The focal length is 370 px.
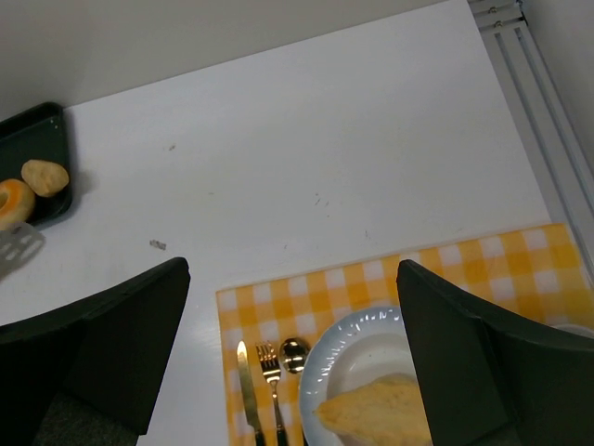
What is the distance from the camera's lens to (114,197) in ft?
1.990

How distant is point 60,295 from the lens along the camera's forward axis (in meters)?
0.574

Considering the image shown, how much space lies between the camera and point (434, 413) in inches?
4.13

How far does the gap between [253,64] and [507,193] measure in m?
0.449

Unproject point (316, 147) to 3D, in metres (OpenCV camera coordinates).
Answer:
(0.018, -0.111, 0.557)

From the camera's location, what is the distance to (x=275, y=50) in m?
0.623

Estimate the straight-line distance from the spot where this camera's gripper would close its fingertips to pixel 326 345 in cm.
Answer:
31.6

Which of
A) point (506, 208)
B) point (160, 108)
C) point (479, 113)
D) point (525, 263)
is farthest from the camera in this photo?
point (160, 108)

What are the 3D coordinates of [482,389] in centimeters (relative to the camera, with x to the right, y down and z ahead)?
(3.7, 3.5, 7.5)

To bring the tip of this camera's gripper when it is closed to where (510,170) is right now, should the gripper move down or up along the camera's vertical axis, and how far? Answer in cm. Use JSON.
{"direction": "up", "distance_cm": 8.6}

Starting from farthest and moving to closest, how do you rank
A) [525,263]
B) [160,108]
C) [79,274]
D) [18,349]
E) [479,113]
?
[160,108] → [79,274] → [479,113] → [525,263] → [18,349]

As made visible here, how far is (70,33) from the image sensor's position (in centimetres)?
53.4

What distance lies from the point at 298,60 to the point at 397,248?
0.354 m

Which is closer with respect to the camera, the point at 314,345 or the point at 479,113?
the point at 314,345

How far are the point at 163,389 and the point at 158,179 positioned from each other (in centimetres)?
32.0

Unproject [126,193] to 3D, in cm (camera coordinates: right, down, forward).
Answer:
(-29.7, -4.4, 60.4)

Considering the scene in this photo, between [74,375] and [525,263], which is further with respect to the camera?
[525,263]

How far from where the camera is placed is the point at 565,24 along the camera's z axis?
1.623 feet

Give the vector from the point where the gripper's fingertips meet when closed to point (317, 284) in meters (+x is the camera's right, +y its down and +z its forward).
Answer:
(0.023, 0.066, 0.331)

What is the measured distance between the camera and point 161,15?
1.732 ft

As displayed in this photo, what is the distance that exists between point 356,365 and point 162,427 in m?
0.275

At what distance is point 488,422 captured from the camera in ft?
0.241

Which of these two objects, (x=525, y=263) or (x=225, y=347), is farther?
(x=225, y=347)

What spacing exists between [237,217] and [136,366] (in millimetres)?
449

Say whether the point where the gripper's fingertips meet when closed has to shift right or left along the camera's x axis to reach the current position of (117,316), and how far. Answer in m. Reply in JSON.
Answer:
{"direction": "left", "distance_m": 0.045}

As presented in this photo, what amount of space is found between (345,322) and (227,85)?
44.0 cm

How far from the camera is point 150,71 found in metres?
0.629
